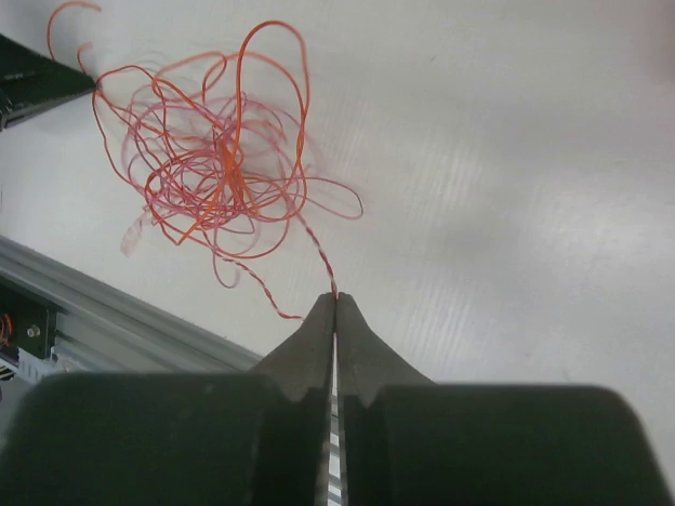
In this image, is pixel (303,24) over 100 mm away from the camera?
yes
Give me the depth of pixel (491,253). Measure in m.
around 0.300 m
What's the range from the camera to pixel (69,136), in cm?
around 41.3 cm
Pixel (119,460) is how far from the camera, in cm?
around 3.0 cm
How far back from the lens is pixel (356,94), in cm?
around 31.3 cm
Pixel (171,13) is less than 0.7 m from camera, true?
yes
